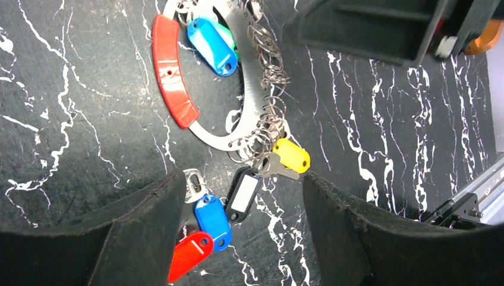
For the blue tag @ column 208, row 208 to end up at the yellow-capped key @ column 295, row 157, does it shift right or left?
right
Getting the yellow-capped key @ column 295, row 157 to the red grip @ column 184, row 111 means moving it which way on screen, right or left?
left
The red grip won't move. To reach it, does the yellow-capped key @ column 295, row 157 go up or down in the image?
up
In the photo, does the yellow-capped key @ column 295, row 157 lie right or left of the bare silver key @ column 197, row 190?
right
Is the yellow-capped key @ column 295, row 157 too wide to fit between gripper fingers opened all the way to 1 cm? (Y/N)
Y
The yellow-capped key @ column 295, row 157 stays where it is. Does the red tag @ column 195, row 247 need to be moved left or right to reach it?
right
